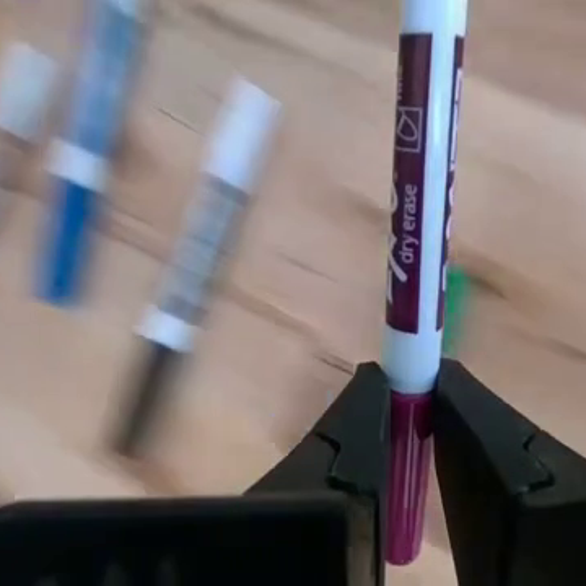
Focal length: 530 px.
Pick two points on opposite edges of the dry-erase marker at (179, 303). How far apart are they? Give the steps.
Physical span: about 14.5 cm
Opposite edges: (124, 453), (260, 88)
Span in the image = sqrt((260 - 124)^2 + (453 - 88)^2) = 390 px
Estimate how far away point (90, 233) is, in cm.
19.6
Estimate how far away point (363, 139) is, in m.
0.163
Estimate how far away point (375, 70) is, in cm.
16.0
